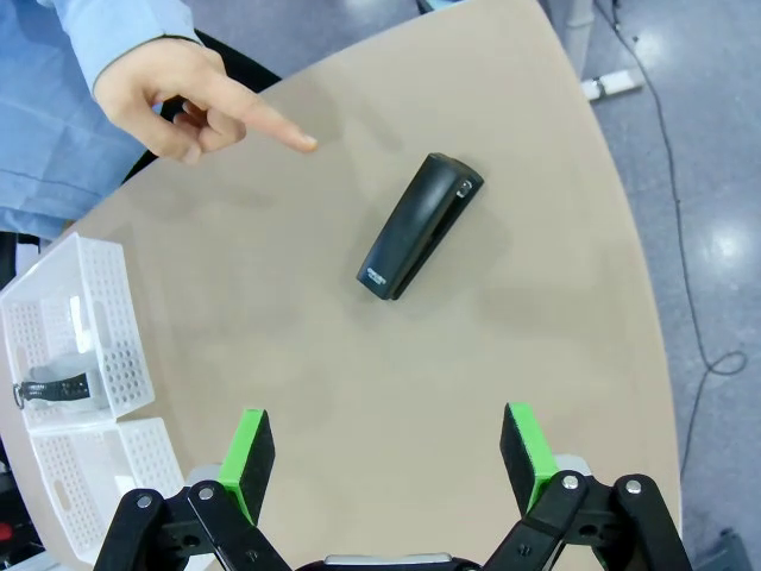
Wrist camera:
Work out whether the white basket at (69,306) or the black stapler is the more distant one.
white basket
Figure out the length of the black stapler. [mm] Leave out the unit.
112
